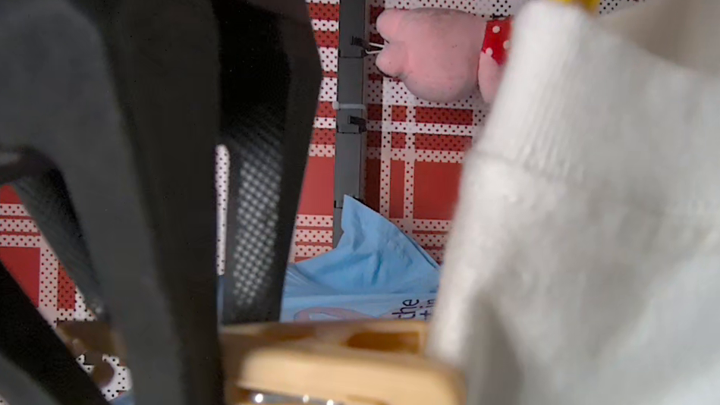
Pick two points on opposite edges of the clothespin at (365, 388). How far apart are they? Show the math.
Physical span ≈ 3.7 cm
Edge pixels: (224, 388), (463, 388)
Apparent span = 463 − 224 = 239 px
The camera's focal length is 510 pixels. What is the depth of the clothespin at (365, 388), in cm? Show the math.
Distance = focal length × physical span / apparent span = 510 × 3.7 / 239 = 7.9 cm
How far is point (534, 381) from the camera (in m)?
0.08
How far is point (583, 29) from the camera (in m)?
0.07
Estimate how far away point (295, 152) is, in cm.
8.9
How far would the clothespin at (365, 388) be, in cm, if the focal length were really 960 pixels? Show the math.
Distance = focal length × physical span / apparent span = 960 × 3.7 / 239 = 14.9 cm
